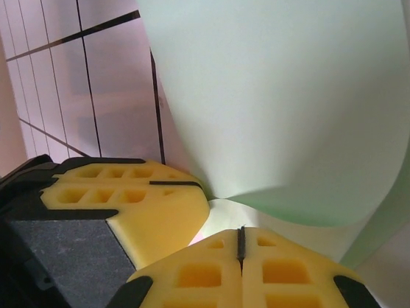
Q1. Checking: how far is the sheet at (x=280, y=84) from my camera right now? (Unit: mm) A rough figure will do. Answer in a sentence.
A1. Measured from the camera, the sheet at (x=280, y=84) is 92 mm away.

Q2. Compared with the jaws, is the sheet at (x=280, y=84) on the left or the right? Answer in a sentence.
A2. From the hand's current position, the sheet at (x=280, y=84) is to the right.

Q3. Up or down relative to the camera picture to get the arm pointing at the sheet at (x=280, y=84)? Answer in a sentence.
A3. For the jaws to point directly at the sheet at (x=280, y=84), the camera frame direction is up.

